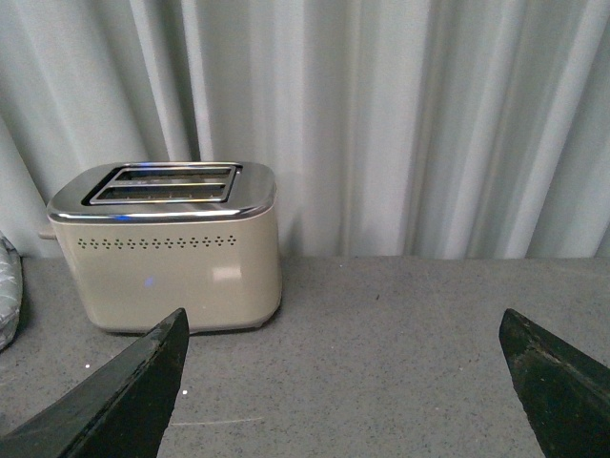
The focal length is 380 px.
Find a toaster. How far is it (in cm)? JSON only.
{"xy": [157, 238], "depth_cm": 40.1}
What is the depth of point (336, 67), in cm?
52.7
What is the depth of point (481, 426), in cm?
37.5
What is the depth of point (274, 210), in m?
0.440
